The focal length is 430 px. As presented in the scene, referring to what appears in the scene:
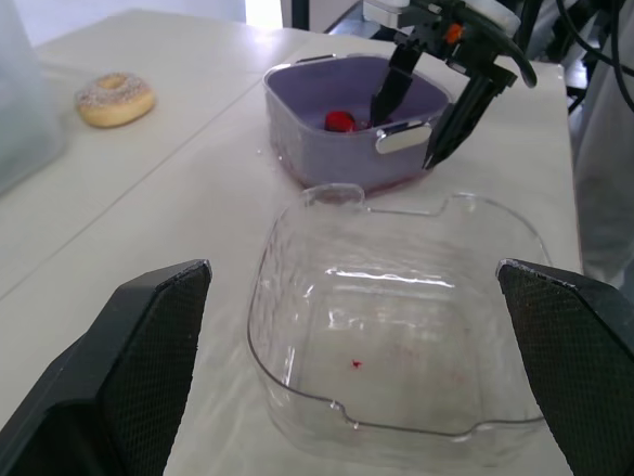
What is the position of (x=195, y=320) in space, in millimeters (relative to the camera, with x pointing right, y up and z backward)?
(-25, -17, -87)

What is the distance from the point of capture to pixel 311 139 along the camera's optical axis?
33.1cm

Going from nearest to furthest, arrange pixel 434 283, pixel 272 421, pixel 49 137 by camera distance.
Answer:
pixel 272 421, pixel 434 283, pixel 49 137

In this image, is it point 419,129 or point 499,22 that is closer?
point 499,22

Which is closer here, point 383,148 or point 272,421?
point 272,421

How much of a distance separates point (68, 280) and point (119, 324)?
0.289 metres

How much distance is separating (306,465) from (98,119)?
42.5cm

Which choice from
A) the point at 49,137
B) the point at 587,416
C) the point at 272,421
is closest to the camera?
the point at 587,416

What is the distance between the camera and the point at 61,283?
307 mm

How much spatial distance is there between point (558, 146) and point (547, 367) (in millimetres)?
452

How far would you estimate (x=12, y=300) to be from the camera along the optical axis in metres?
0.295

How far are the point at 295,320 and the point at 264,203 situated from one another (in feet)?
0.424

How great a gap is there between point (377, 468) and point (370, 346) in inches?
2.91

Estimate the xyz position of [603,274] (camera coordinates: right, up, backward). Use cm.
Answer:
(75.1, -9.7, -110.8)

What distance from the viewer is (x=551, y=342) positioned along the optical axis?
0.080 m

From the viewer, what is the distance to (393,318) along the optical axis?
28.7cm

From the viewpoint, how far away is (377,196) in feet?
1.251

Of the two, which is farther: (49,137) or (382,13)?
(49,137)

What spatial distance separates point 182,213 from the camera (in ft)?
1.209

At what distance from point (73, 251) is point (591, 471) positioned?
0.356 metres

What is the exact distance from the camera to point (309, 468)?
215 mm

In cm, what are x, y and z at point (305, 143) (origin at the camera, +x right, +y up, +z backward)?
(-1.0, 7.5, -33.8)

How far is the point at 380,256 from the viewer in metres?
0.329
